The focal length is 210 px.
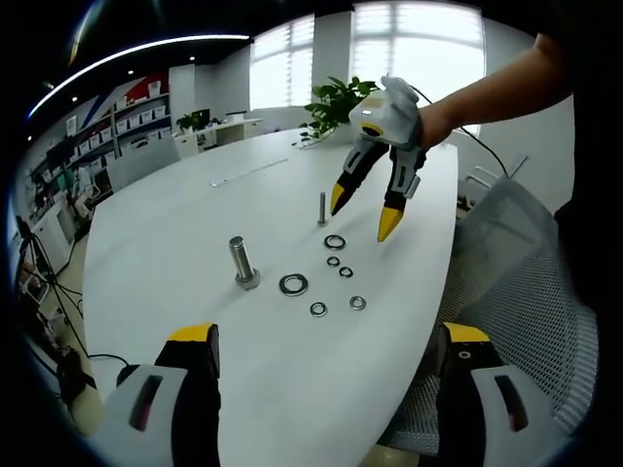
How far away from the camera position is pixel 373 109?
0.19m

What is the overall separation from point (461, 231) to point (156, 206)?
2.501 ft

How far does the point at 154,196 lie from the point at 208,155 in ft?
1.48

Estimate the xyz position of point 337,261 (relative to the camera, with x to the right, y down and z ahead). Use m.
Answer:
(0.021, 0.033, 0.294)

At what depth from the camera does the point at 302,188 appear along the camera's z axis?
0.50 meters

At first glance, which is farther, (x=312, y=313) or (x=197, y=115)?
(x=197, y=115)

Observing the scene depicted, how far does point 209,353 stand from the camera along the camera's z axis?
7.2 centimetres

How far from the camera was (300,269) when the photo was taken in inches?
10.96

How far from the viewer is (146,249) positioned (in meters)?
0.29

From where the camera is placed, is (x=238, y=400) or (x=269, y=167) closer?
(x=238, y=400)

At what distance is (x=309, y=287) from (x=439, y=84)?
9.296ft

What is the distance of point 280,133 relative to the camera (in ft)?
4.08

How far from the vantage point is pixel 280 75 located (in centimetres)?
283.7

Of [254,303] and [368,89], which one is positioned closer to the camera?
[254,303]

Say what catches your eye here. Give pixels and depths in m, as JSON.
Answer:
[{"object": "large bolt", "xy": [240, 261], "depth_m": 0.225}, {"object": "washers", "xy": [292, 284], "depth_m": 0.256}]

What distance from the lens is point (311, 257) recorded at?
0.30 metres

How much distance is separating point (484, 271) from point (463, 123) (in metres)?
0.21

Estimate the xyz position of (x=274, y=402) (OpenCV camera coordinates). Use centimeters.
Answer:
(-4.4, 14.9, 13.9)
